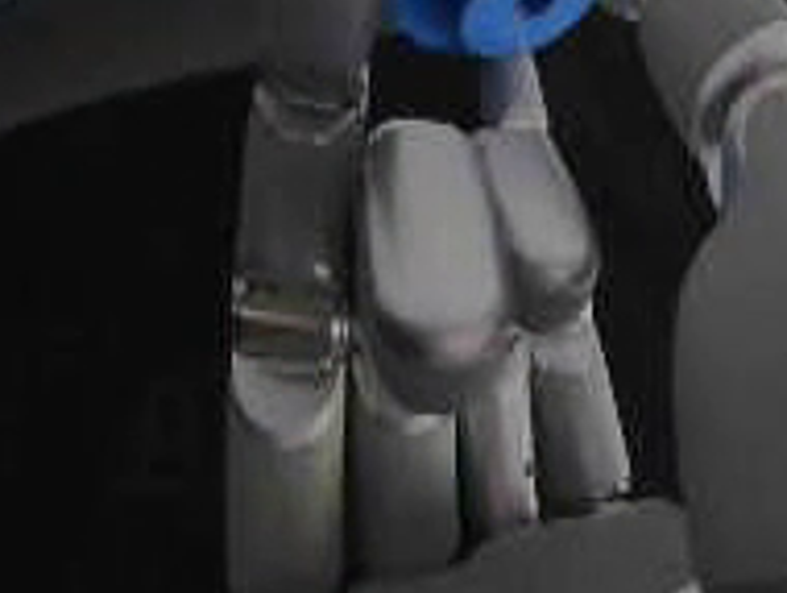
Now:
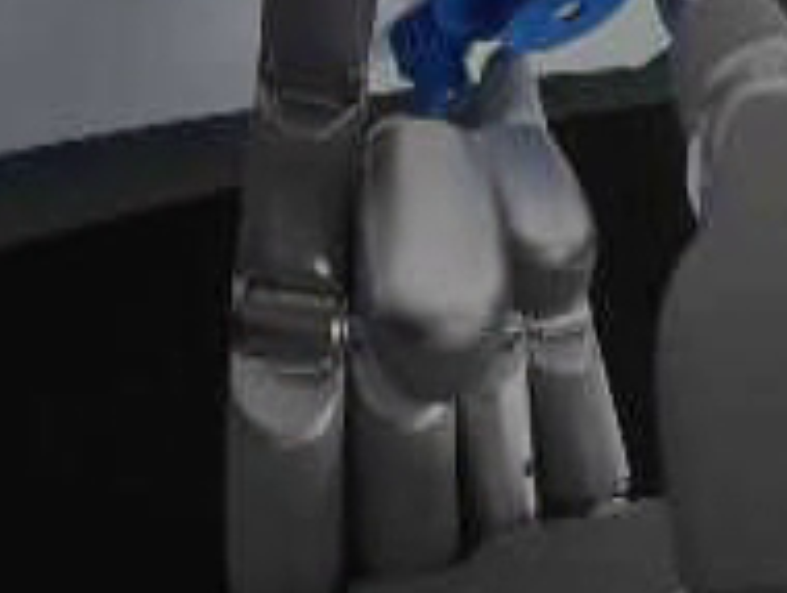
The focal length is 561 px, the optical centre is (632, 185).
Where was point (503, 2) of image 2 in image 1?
moved
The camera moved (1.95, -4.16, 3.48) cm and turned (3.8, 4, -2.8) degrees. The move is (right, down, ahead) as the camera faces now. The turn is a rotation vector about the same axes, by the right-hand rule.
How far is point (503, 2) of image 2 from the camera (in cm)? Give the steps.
In image 1: it moved, so can't triangulate
Estimated depth: about 11.2 cm
